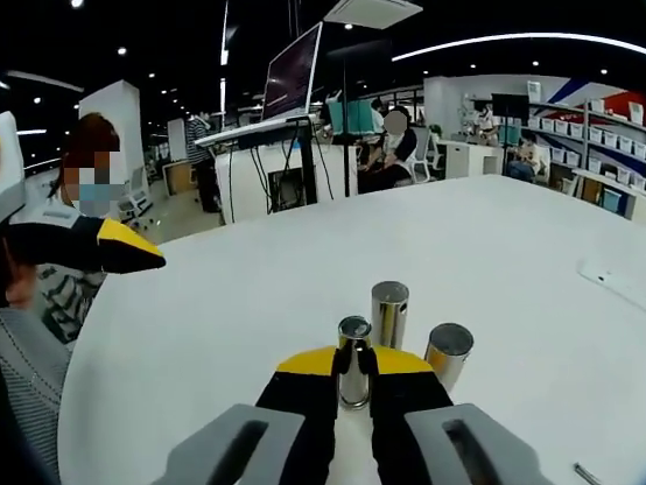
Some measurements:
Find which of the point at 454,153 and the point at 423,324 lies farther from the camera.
The point at 454,153.
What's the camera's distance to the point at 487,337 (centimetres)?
Roughly 14.9 cm.
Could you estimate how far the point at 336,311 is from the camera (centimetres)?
Roughly 20.3 cm.
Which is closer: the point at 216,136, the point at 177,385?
The point at 177,385.
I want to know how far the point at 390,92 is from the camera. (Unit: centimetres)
Roughly 509.7 cm.
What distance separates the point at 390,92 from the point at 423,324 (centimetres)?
Roughly 636.7 cm.
